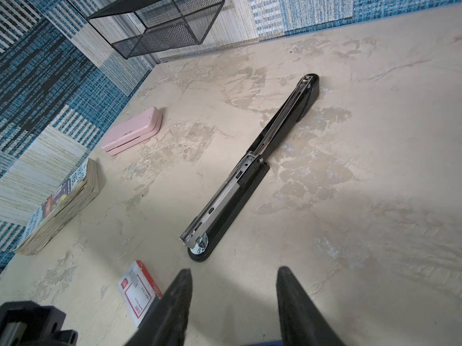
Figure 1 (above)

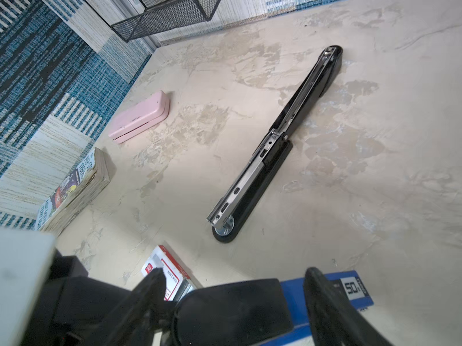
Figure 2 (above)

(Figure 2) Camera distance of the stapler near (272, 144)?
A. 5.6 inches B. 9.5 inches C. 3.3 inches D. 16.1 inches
B.
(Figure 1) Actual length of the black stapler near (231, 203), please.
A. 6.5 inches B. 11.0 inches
B.
